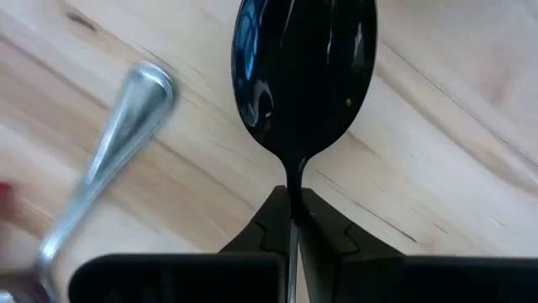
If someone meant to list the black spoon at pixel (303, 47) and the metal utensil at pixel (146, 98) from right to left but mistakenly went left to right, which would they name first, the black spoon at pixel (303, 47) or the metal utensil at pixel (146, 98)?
the metal utensil
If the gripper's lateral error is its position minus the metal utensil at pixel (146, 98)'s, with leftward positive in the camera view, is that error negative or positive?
negative
